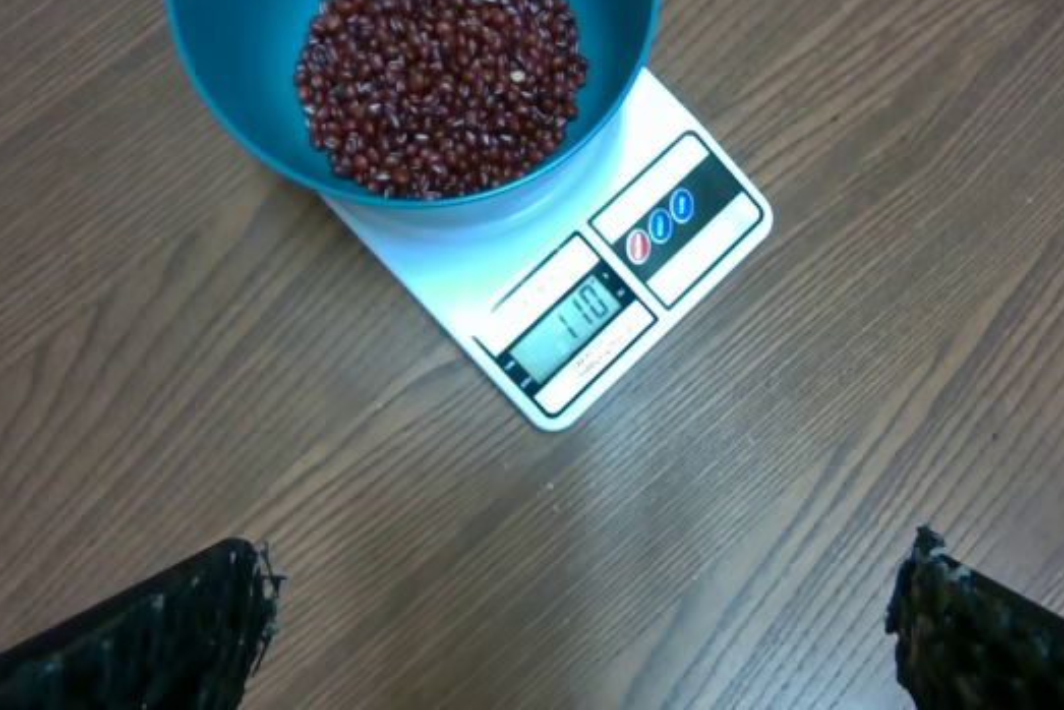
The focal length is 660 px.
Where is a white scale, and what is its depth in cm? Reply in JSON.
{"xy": [556, 283], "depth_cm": 29.8}
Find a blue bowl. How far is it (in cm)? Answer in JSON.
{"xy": [241, 17], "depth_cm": 24.8}
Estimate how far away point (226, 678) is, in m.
0.09
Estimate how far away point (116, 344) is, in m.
0.30
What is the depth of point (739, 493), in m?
0.31
